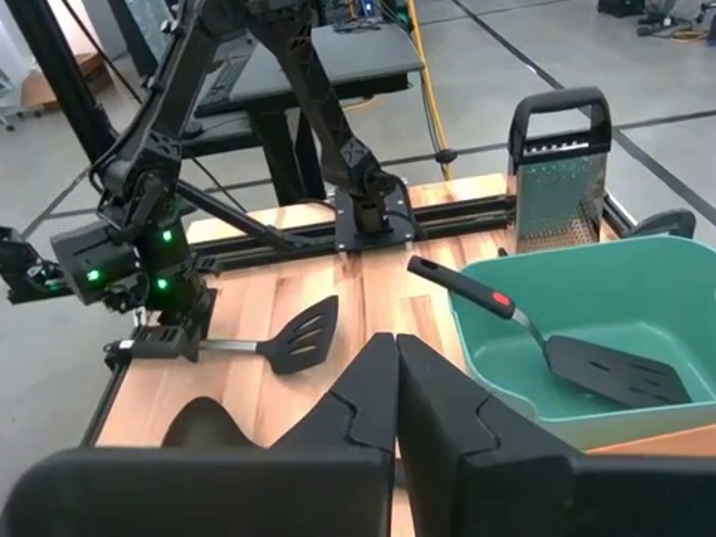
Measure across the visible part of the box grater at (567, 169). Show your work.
Physical span ≈ 11.5 cm
Edge pixels: (508, 172), (604, 168)
Span in pixels = √((604 - 508)² + (172 - 168)²) = 96 px
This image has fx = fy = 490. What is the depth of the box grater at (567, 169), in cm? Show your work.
Distance from the camera = focal length × physical span / span in pixels = 490 × 11.5 / 96 = 58.7 cm
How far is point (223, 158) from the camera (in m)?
3.460
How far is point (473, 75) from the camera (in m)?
4.104
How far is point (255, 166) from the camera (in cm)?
326.7
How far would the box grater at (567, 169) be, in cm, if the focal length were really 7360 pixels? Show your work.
Distance from the camera = focal length × physical span / span in pixels = 7360 × 11.5 / 96 = 881.7 cm
